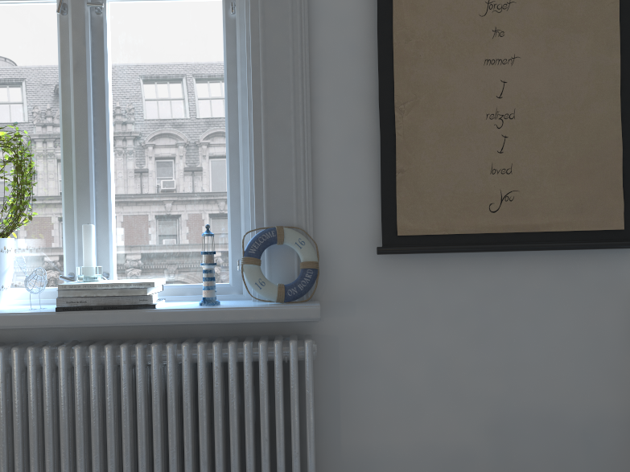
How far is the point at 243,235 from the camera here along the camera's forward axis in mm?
2221

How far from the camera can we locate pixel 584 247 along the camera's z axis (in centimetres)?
212

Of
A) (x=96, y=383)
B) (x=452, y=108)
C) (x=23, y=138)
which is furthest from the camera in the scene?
(x=23, y=138)

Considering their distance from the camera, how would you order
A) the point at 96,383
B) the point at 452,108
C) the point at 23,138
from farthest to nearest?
the point at 23,138
the point at 452,108
the point at 96,383

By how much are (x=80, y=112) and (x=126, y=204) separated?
31 cm

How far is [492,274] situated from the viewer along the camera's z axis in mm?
2159

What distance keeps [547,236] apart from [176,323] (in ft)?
3.65

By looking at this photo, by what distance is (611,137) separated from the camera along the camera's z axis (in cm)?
213

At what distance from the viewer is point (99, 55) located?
2246mm

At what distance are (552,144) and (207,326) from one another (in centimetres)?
116

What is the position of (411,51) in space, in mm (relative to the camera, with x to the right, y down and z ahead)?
(285, -546, 2121)

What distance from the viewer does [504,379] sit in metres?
2.15

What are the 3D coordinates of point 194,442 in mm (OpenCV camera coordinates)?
(-347, 595, 2037)

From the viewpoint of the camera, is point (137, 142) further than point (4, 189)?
Yes

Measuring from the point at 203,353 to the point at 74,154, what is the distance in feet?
2.49

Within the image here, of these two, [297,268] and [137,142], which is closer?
[297,268]

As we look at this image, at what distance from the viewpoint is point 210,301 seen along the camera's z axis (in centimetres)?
204

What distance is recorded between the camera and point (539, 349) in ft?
7.08

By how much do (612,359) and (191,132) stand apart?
1.48m

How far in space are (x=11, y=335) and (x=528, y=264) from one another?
1.57 metres

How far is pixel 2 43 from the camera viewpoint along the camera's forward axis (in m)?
2.27

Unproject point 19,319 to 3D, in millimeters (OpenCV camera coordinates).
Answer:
(-810, 230, 1947)
